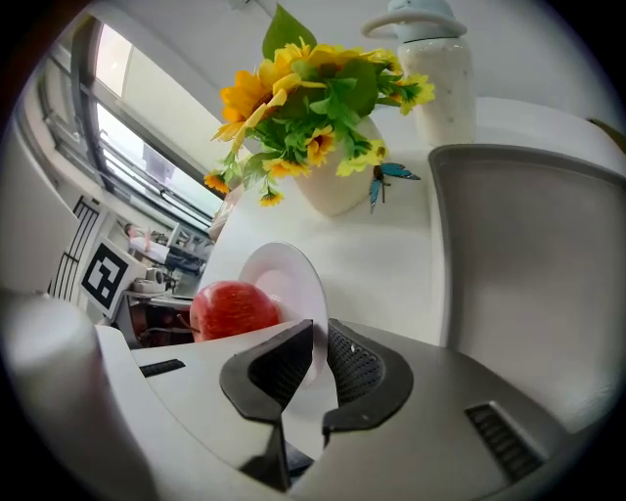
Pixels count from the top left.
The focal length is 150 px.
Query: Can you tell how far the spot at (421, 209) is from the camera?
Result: 0.124 metres
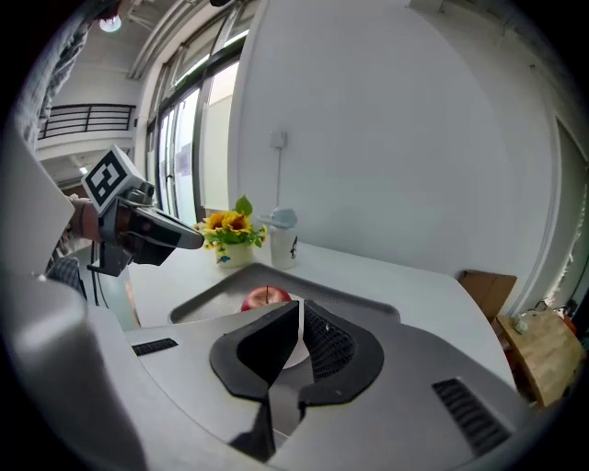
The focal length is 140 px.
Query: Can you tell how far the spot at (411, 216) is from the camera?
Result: 0.508 metres
